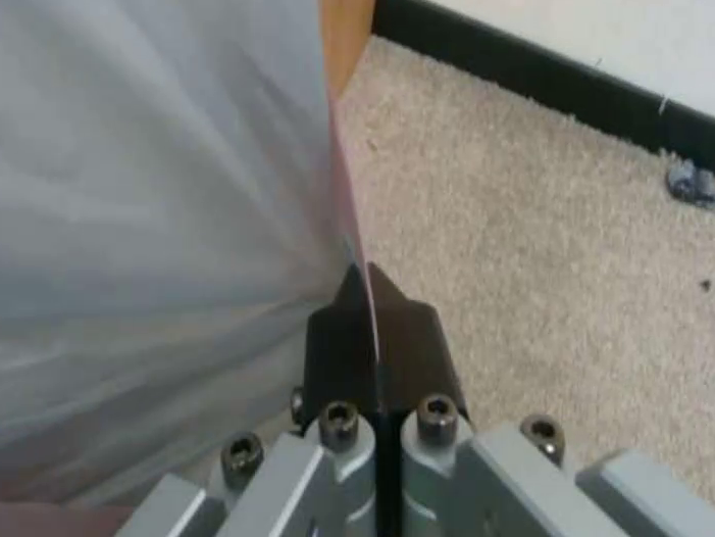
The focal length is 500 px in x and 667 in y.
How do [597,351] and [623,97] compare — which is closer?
[597,351]

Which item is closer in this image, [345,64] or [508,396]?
[508,396]

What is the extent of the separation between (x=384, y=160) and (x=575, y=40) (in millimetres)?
271

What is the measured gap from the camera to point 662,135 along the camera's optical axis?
0.648 meters

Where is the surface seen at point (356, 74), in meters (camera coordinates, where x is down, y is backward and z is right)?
(-0.189, -0.634, -0.002)

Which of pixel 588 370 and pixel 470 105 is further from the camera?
pixel 470 105

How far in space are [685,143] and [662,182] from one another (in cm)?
5.2

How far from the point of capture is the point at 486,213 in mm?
546

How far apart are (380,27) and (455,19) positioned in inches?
3.95

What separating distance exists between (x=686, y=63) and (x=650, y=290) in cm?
21.9

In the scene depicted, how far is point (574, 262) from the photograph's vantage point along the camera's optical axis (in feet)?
1.749

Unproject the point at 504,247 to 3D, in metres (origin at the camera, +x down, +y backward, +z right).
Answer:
(-0.017, -0.525, 0.152)

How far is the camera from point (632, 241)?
0.568 metres

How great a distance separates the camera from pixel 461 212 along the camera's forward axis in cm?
54.1

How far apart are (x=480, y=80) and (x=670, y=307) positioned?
309mm

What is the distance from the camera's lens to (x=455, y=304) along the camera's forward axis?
0.476 meters

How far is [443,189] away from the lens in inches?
21.80

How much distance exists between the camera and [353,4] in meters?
0.542

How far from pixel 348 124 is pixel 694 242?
41.2 centimetres

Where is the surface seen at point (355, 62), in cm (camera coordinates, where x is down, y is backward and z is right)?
(-19.5, -62.1, -0.4)

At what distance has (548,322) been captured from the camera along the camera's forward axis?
1.592 feet
